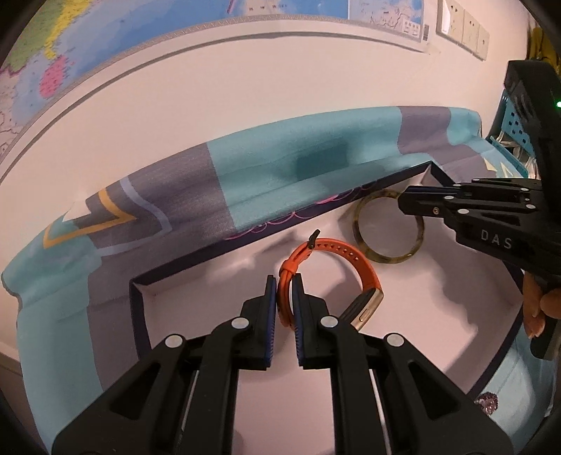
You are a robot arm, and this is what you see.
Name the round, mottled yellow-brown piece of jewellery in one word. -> bangle
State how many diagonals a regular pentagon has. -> A regular pentagon has five diagonals.
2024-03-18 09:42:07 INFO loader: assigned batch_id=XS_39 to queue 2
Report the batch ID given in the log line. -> XS_39
What distance separates the white box at pixel (x=210, y=301) from the camera? [millimetres] Roughly is fine. Digits only. -> 141
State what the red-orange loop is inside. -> the dark-rimmed tray
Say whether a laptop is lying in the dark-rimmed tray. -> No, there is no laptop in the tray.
